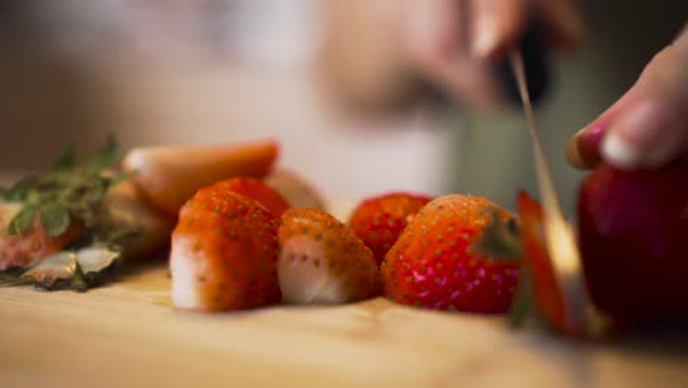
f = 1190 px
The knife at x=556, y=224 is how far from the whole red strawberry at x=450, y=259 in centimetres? 3.2 cm
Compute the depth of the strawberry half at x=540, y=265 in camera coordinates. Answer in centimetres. 25.7 cm
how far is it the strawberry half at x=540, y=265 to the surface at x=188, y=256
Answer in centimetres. 8.5 cm
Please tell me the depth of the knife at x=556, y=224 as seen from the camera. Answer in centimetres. 26.7 cm
